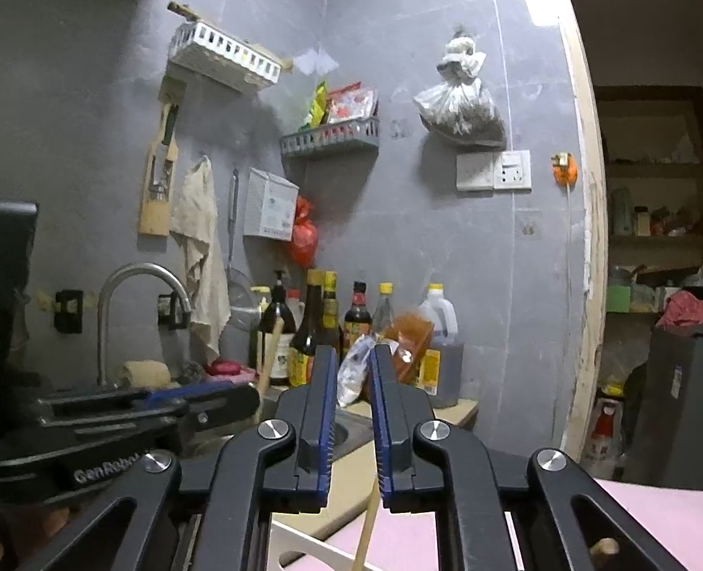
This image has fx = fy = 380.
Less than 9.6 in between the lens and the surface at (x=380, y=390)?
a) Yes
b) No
a) Yes
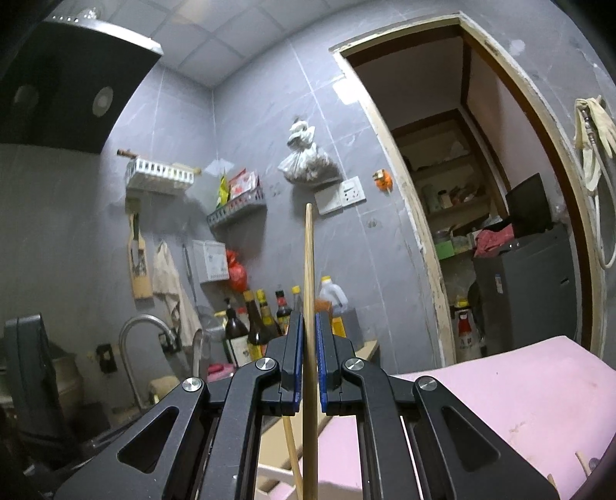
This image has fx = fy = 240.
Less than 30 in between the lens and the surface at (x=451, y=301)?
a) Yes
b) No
b) No
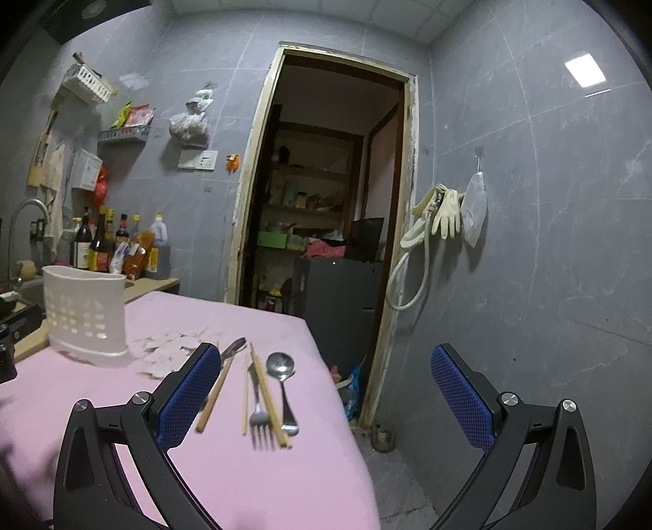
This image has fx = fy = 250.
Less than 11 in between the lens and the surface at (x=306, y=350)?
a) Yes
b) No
b) No
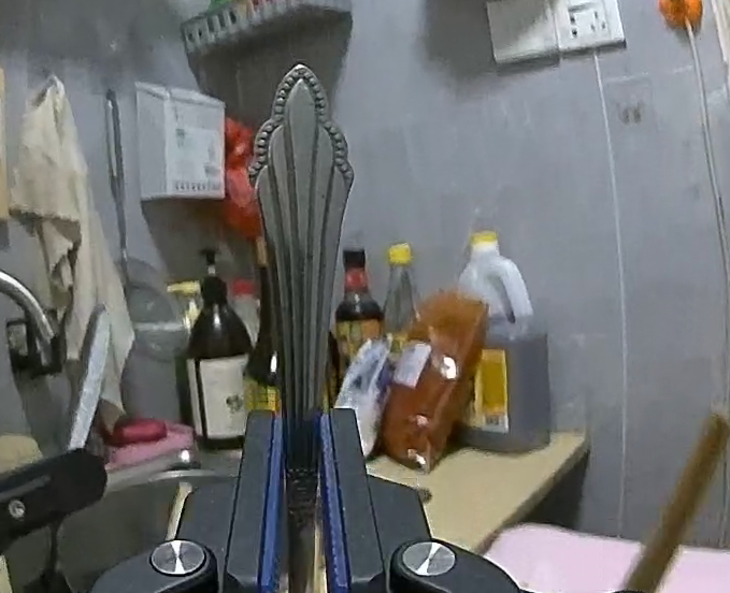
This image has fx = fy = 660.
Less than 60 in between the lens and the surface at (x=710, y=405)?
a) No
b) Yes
b) Yes
